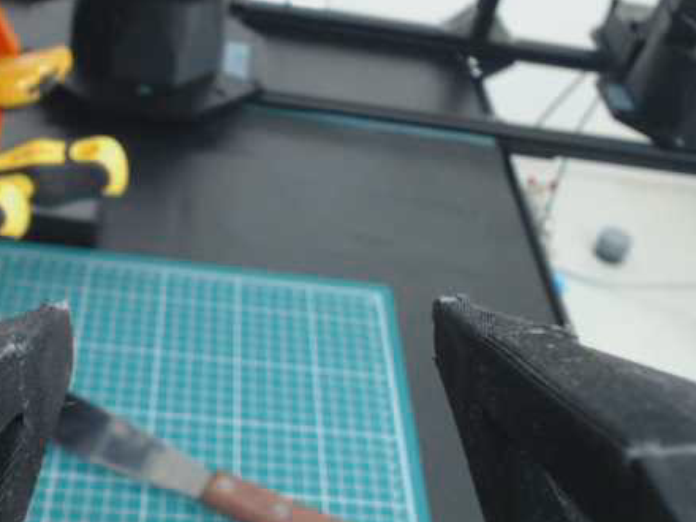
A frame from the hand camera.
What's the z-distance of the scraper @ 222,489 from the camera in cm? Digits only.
53.5
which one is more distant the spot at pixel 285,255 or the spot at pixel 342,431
spot at pixel 285,255
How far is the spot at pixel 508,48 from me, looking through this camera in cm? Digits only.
122.1
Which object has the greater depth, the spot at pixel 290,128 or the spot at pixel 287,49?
spot at pixel 287,49
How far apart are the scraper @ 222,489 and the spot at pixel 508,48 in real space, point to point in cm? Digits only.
82.4
